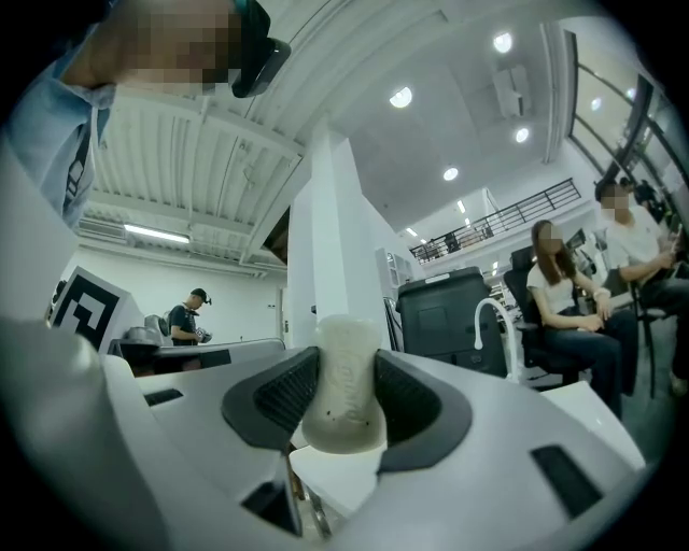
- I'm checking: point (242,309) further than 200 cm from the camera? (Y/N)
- Y
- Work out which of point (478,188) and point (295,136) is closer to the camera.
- Should be point (295,136).
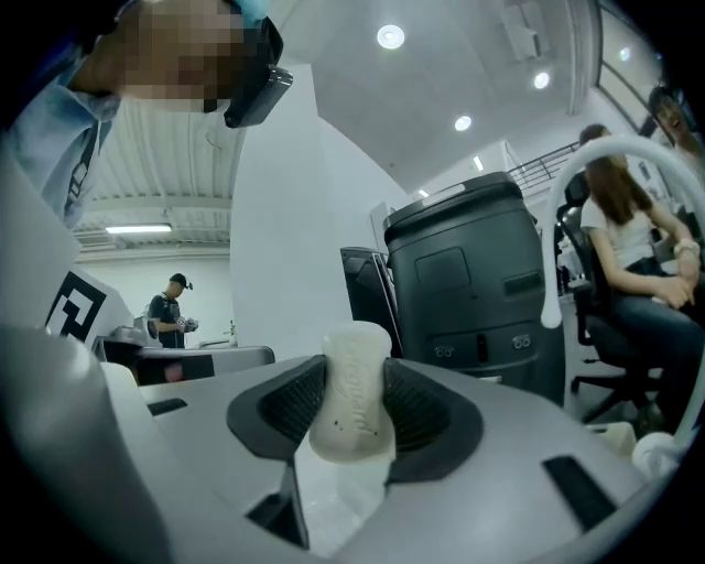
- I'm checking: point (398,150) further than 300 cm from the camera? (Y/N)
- Y
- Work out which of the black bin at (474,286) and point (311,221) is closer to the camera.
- Should be point (311,221).
